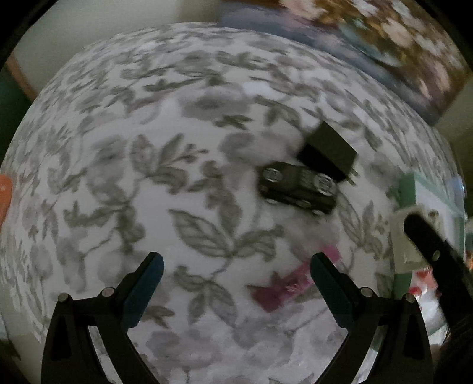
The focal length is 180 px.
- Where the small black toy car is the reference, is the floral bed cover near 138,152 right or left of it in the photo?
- left
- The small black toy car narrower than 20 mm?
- no
